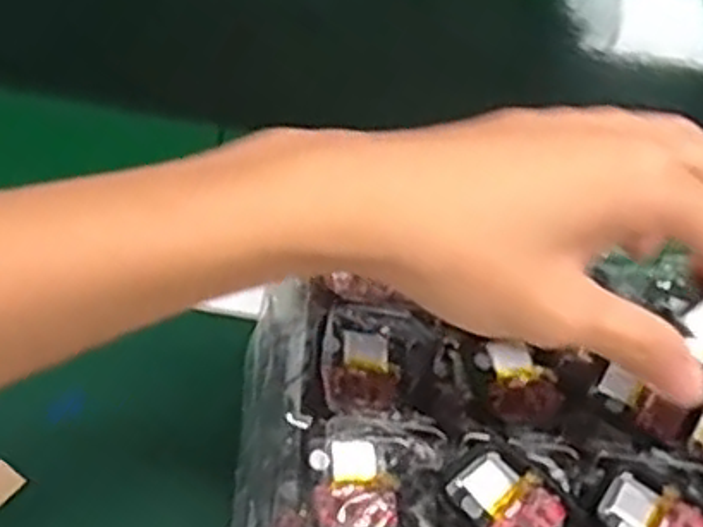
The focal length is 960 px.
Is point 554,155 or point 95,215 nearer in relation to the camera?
point 95,215

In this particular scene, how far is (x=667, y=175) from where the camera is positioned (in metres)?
0.311

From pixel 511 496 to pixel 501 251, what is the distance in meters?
0.097

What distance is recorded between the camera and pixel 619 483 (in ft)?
1.199

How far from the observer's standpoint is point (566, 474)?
1.209 ft

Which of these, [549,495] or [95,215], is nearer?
[95,215]

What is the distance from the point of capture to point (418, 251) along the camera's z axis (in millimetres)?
299

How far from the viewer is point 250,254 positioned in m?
0.280

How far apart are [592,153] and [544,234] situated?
2.9cm

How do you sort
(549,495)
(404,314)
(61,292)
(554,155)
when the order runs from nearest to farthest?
(61,292)
(554,155)
(549,495)
(404,314)

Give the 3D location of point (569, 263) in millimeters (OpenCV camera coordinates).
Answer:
(68, 0, 313)

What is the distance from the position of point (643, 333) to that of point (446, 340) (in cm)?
8.2

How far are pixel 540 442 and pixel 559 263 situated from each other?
3.62 inches

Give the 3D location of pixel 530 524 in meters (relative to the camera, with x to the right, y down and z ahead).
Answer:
(0.061, 0.090, 0.343)

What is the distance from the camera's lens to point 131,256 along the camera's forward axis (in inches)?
10.42

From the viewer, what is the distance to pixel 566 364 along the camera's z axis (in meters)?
0.399

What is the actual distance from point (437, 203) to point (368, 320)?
11.2 cm

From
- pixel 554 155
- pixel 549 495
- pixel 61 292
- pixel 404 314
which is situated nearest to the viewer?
pixel 61 292

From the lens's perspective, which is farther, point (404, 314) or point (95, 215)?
point (404, 314)

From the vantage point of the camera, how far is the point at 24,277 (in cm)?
25.7

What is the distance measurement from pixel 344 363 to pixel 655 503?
123 millimetres

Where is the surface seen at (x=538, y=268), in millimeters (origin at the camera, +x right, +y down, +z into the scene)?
(57, 2, 308)

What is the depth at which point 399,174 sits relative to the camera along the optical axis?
292mm
